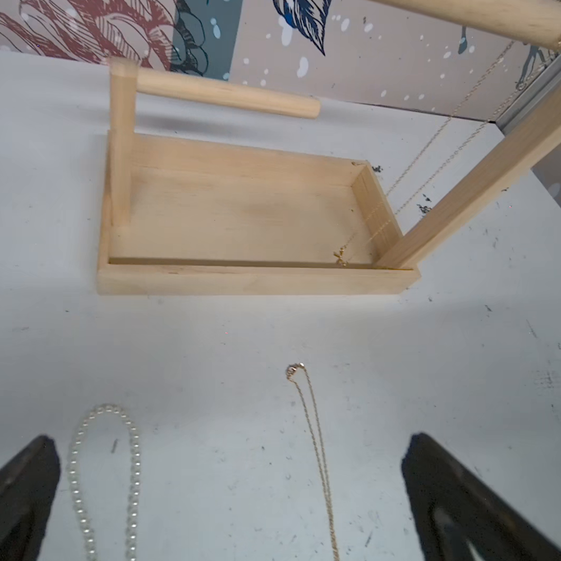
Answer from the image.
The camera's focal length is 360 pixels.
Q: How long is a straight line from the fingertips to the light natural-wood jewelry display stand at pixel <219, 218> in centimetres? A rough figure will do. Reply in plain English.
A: The light natural-wood jewelry display stand at pixel <219, 218> sits 29 centimeters from the gripper's fingertips.
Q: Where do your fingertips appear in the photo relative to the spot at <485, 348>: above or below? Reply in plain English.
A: In the photo, the fingertips are below the spot at <485, 348>.
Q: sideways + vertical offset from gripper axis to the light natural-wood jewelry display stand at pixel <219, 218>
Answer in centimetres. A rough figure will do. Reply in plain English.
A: In the gripper's frame, pointing the fingers straight at the light natural-wood jewelry display stand at pixel <219, 218> calls for a shift of 1 centimeter left and 5 centimeters down.
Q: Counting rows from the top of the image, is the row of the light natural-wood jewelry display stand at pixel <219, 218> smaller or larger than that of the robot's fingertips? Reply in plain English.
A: The row number is smaller for the light natural-wood jewelry display stand at pixel <219, 218>.
